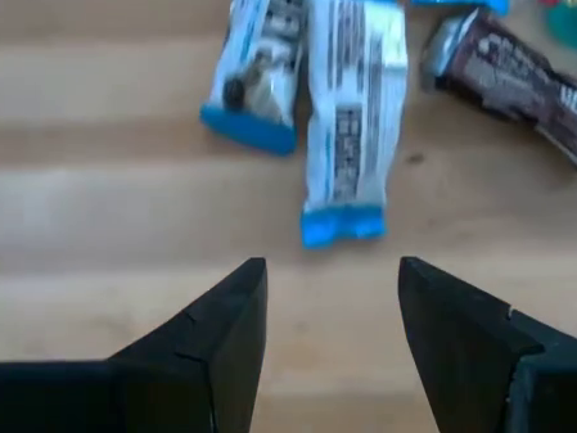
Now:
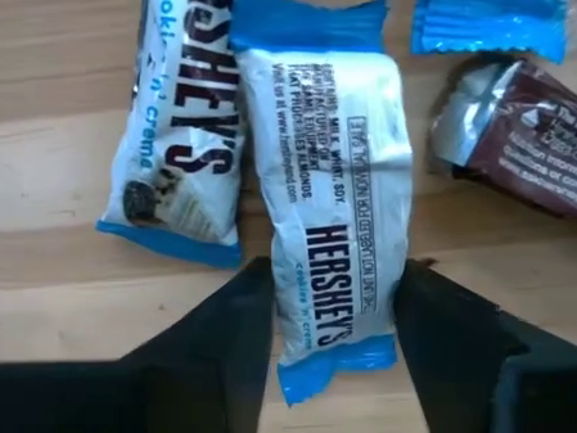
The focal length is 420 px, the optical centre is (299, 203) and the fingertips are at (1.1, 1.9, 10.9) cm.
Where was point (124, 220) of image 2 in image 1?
[221, 105]
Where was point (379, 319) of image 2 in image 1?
[376, 187]
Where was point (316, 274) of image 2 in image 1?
[338, 142]
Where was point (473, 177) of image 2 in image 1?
[448, 87]
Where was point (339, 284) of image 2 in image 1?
[353, 152]
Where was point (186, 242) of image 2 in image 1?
[261, 124]
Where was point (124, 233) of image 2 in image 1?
[219, 117]
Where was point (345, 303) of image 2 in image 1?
[354, 168]
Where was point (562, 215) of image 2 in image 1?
[505, 113]
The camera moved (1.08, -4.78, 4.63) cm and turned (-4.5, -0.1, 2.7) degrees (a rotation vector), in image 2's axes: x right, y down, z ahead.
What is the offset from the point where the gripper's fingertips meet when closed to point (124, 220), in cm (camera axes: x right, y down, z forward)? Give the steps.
Match in image 1: (221, 105)
Lens distortion: small
Corrected for the turn = (221, 105) rotated by (4.5, 0.1, -2.7) degrees = (215, 73)
Shift in y = 73 − 220 = -147 px
Pixels from centre = 73 − 203 = -130 px
Depth = (focal length × move down − pixels from centre × move ahead) ÷ shift = (420 × (-4.78) − (-130) × 4.63) ÷ (-147) = (-2007.6 − (-601.9)) ÷ (-147) = -1405.7 ÷ (-147) = 9.6 cm
Right of the camera = (x − centre x) × depth ÷ focal length = (124 − 299) × 9.6 ÷ 420 = -4.0 cm
Down from the camera = (y − centre y) × depth ÷ focal length = (220 − 203) × 9.6 ÷ 420 = 0.4 cm
Offset = (right, down, depth) − fingertips = (-4.0, 0.4, 9.6) − (1.1, 1.9, 10.9) = (-5.1, -1.5, -1.3) cm
Between the fingers? no
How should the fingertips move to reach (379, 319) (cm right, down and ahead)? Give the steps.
Match in image 1: (376, 187)
Lens distortion: small
Corrected for the turn = (376, 187) rotated by (4.5, 0.1, -2.7) degrees = (376, 150)
Shift in y = 150 − 319 = -169 px
Pixels from centre = 150 − 203 = -53 px
Depth = (focal length × move down − pixels from centre × move ahead) ÷ shift = (420 × (-4.78) − (-53) × 4.63) ÷ (-169) = (-2007.6 − (-245.39)) ÷ (-169) = -1762.21 ÷ (-169) = 10.4 cm
Right of the camera = (x − centre x) × depth ÷ focal length = (379 − 299) × 10.4 ÷ 420 = 2.0 cm
Down from the camera = (y − centre y) × depth ÷ focal length = (319 − 203) × 10.4 ÷ 420 = 2.9 cm
Offset = (right, down, depth) − fingertips = (2.0, 2.9, 10.4) − (1.1, 1.9, 10.9) = (0.9, 1.0, -0.5) cm
Between the fingers? yes
